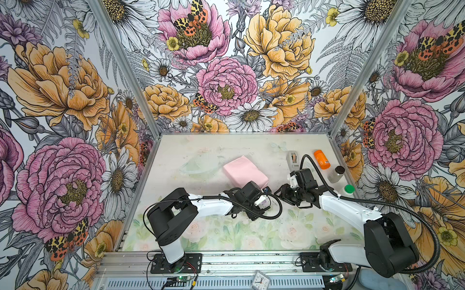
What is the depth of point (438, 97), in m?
0.62
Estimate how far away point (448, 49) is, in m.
0.59
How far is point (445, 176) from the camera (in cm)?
60.1
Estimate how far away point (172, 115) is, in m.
1.19
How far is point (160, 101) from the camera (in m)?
1.10
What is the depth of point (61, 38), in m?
0.59
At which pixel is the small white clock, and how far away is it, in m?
(260, 281), 0.697 m
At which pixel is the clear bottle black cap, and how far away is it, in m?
(339, 169), 0.923 m
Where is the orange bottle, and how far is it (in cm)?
(324, 163), 103.2 cm
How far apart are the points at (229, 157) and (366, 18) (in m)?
0.92
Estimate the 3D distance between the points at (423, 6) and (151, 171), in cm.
139.6
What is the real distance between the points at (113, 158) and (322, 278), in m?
1.02
